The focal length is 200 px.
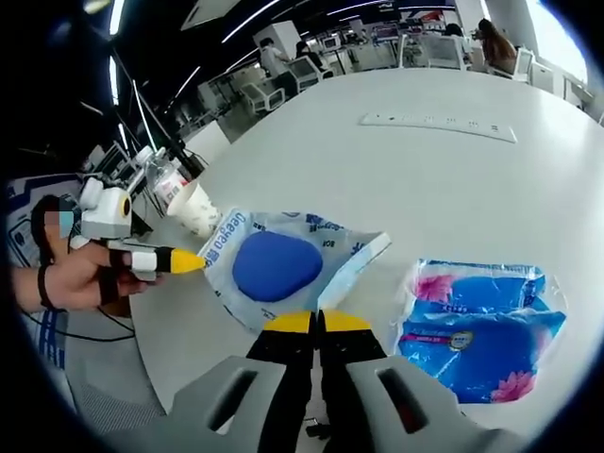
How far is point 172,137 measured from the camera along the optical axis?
0.524 meters

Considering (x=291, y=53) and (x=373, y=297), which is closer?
(x=373, y=297)

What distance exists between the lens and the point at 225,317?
0.592ft

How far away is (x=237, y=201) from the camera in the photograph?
320 millimetres

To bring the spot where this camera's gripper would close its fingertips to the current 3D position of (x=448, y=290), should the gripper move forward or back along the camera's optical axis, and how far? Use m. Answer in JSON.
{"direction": "back", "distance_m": 0.019}

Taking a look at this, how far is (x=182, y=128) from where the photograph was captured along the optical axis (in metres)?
3.818

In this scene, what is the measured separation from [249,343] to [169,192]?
0.241 metres

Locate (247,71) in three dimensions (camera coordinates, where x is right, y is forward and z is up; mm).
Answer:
(-1494, 3595, 3554)

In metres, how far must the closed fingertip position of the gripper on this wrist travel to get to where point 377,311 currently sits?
0.042

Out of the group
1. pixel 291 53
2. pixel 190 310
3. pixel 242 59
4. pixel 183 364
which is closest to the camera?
pixel 183 364

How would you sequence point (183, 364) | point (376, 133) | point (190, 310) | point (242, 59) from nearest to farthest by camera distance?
point (183, 364), point (190, 310), point (376, 133), point (242, 59)

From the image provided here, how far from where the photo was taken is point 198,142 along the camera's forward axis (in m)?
1.583

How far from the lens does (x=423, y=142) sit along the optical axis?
23.8 cm

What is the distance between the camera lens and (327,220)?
8.40 inches

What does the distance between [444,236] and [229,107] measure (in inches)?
204.51

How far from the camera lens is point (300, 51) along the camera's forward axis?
7.021ft

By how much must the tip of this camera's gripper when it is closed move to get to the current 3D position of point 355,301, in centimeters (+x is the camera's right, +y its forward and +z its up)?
(2.4, 1.9, -0.8)

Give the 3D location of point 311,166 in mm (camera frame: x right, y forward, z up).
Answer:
(2, 297, 83)

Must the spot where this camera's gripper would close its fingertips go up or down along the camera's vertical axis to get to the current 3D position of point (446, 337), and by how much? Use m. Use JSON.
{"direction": "down", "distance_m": 0.017}

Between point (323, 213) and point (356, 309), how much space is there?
113mm

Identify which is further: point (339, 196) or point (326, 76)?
point (326, 76)

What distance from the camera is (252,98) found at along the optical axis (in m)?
2.574

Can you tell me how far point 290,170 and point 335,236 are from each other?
17.3 cm

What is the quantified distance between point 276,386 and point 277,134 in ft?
1.647

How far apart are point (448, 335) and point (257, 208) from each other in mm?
270

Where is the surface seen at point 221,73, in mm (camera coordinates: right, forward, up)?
(-2259, 3651, 3737)

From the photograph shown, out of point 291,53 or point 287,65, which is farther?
point 291,53
